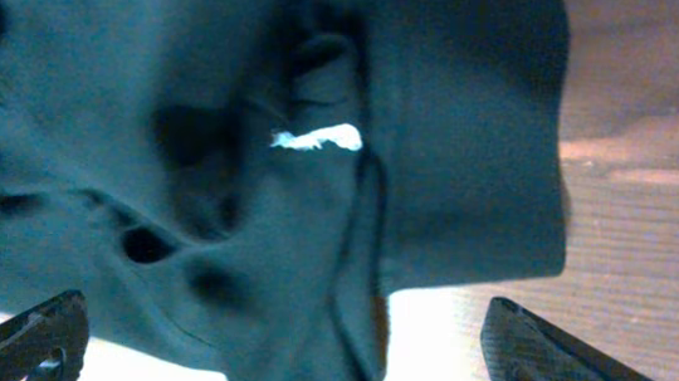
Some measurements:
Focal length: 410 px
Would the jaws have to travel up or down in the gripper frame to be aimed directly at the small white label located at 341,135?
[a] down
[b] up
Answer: b
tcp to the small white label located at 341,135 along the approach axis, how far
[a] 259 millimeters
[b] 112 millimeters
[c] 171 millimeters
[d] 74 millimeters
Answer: d
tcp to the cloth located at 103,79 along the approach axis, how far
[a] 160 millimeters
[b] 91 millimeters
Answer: b
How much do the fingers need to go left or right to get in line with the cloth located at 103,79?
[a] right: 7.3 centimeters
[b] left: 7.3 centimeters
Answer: b
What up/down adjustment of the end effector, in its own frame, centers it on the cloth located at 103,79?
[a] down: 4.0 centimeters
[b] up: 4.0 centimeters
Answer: b
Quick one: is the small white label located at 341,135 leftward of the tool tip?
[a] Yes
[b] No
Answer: b
